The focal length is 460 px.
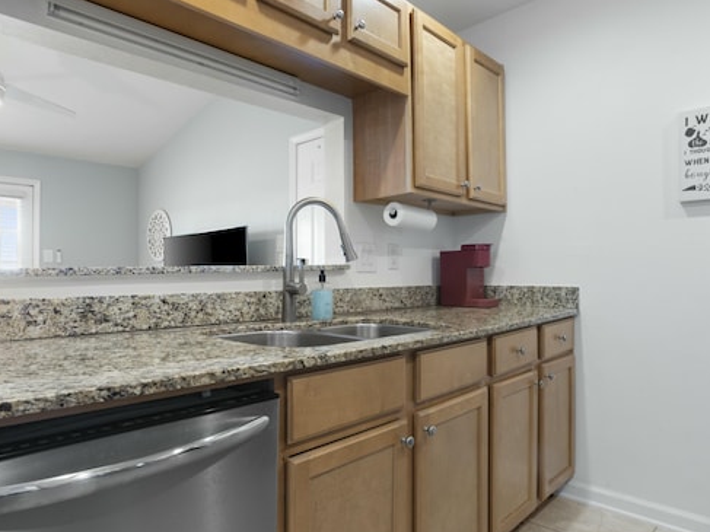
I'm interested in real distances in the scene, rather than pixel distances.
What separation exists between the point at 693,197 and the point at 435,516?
5.39 feet

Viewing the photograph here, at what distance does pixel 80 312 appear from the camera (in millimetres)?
1226

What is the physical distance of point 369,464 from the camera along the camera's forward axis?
3.67 feet

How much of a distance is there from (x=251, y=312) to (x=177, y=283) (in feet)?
0.98

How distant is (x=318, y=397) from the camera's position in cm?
100

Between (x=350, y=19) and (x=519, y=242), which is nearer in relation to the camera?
(x=350, y=19)

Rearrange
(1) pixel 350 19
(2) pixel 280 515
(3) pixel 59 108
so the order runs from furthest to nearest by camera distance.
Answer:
(3) pixel 59 108 > (1) pixel 350 19 > (2) pixel 280 515

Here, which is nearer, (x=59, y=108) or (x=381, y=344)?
(x=381, y=344)

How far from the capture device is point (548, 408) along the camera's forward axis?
6.59 ft

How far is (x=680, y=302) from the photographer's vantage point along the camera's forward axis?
6.61 ft

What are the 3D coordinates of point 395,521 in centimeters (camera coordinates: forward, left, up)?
(118, -10, -66)

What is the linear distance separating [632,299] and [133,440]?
7.00ft

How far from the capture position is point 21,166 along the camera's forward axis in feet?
15.3

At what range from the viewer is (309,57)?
1.53 meters

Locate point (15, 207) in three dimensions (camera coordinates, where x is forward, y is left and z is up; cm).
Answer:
(466, 365, 62)

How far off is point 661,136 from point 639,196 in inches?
10.1

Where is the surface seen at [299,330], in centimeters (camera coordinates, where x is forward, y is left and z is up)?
(156, 19, -22)

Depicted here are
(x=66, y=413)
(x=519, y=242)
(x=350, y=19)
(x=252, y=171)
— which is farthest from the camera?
(x=252, y=171)

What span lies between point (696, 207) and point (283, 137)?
2.50 m

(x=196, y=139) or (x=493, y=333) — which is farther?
(x=196, y=139)

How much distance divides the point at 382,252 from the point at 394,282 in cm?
17

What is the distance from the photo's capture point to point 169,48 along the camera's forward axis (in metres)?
1.37

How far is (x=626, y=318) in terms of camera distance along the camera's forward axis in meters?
2.15
